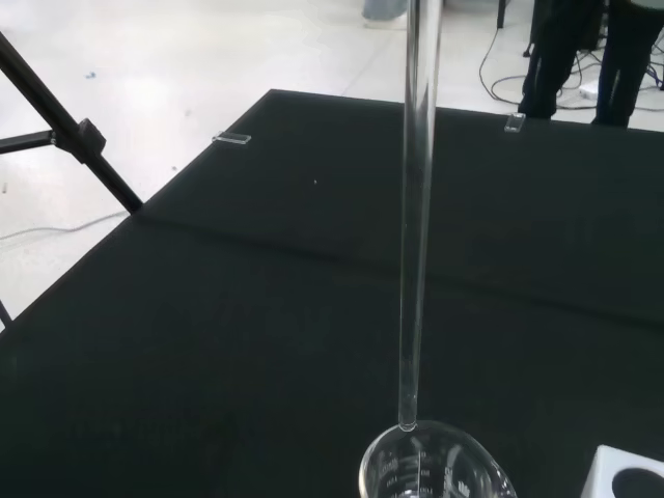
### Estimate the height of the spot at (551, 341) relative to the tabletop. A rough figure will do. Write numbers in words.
Zero millimetres.

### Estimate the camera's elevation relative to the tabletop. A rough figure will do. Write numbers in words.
Three hundred seventy-eight millimetres.

